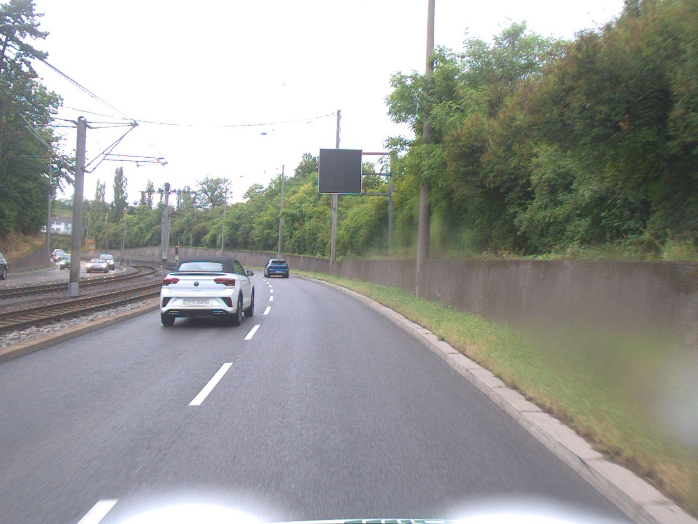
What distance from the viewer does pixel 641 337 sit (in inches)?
306

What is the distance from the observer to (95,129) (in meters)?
28.1

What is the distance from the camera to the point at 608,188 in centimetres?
1176

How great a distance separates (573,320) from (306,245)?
67.5 m

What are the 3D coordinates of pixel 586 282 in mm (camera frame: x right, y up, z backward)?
(3226, -269, -9522)

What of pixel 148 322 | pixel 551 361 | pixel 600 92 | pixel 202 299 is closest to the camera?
pixel 551 361

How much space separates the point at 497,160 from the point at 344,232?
119 ft

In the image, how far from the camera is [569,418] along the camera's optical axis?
636cm

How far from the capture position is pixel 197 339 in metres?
13.6

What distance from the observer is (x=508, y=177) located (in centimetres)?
1554

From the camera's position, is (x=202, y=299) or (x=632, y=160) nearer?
(x=632, y=160)

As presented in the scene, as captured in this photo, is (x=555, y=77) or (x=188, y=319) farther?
(x=188, y=319)

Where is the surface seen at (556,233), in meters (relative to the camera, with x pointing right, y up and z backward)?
(4.65, 0.61, -15.65)

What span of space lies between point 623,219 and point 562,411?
23.4 ft

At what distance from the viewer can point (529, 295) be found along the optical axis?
39.3 feet

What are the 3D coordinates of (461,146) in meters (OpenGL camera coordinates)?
(2.69, 2.62, -16.74)

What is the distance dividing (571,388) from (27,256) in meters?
60.2

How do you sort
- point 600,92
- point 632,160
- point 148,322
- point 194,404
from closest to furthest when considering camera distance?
point 194,404 → point 600,92 → point 632,160 → point 148,322

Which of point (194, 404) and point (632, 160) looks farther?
point (632, 160)

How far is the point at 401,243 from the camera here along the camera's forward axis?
34.6 m

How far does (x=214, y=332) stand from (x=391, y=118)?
10.5m

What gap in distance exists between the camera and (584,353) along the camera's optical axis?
9017 mm

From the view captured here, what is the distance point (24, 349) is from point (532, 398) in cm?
802
